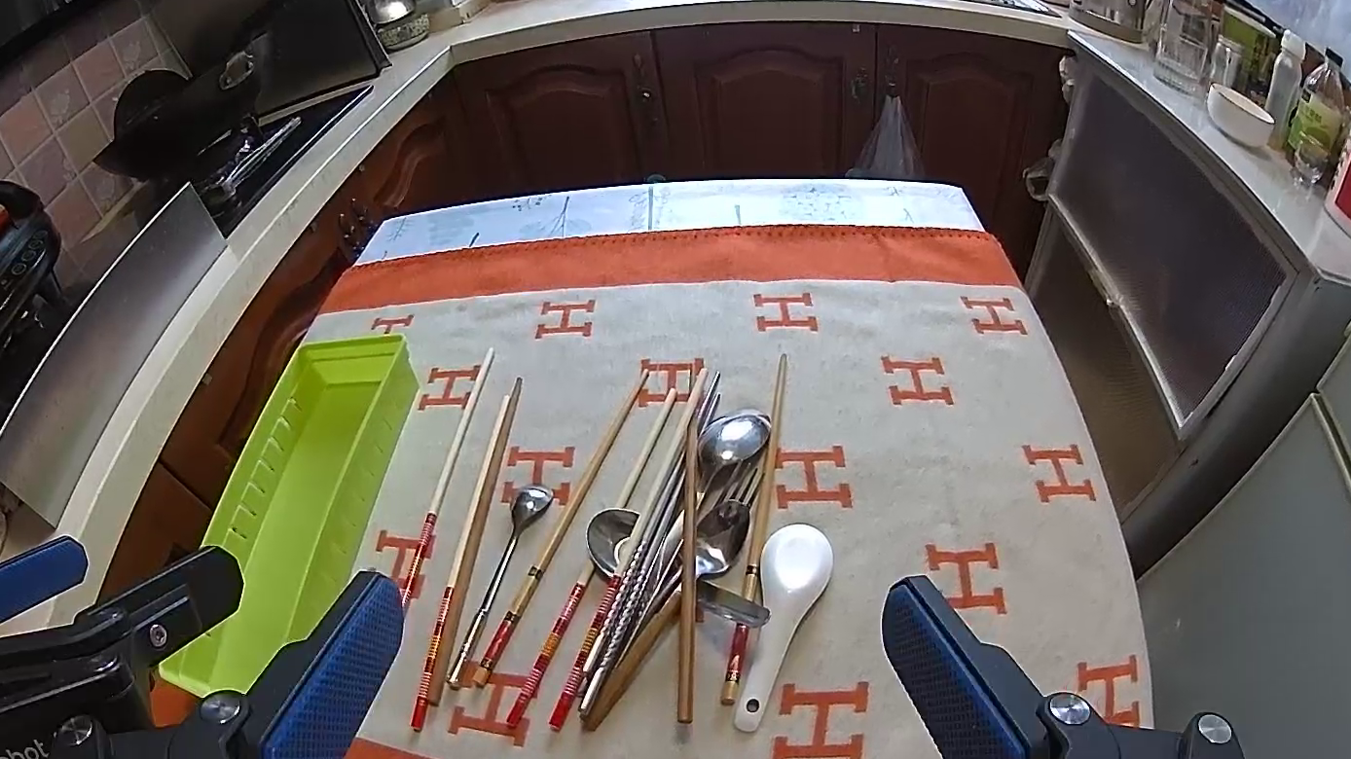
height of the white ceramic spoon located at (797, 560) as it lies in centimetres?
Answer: It's 1.8 cm tall.
